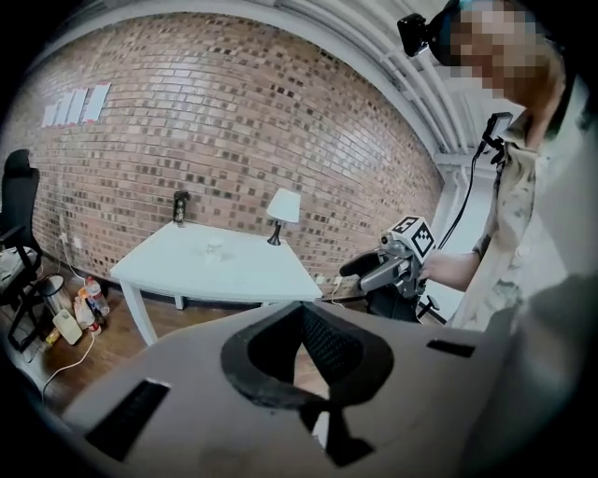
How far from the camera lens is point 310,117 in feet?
2.758

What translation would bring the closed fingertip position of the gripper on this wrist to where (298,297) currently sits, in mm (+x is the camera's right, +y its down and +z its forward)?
(-13, 196, 440)

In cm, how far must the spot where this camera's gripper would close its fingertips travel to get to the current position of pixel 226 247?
70.8

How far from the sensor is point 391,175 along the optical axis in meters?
1.332

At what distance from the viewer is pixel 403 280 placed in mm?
245

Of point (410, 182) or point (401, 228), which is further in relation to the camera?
point (410, 182)

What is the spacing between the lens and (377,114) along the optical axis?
39.45 inches

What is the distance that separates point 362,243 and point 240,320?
5.334 feet

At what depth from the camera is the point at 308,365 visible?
919 mm

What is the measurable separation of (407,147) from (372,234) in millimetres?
1193

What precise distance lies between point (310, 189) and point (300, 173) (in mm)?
153

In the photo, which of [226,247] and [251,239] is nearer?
[226,247]

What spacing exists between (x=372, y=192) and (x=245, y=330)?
154.8cm

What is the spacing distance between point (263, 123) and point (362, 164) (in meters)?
0.900

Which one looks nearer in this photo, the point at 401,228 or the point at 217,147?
the point at 401,228

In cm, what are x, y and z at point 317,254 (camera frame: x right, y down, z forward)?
(16.5, 16.9, 132.4)

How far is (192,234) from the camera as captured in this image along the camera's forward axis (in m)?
0.684

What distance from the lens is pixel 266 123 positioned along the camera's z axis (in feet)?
2.509

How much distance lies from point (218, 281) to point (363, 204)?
1352 millimetres

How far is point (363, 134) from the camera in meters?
1.041

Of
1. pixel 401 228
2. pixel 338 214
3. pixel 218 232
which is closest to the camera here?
pixel 401 228

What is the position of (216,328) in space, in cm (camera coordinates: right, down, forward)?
(-4.6, 5.1, 6.3)

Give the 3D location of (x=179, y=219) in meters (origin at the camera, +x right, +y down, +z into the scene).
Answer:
(-0.734, -0.103, 0.709)

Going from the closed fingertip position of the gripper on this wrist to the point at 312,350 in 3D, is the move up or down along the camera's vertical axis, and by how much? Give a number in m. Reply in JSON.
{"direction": "down", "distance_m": 0.031}

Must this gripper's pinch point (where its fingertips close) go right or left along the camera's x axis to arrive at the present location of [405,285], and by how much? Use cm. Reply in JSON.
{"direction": "right", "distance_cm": 21.4}

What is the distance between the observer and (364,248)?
1582 mm

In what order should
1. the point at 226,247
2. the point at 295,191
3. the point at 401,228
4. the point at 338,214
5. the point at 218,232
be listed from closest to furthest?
the point at 401,228 < the point at 226,247 < the point at 218,232 < the point at 295,191 < the point at 338,214
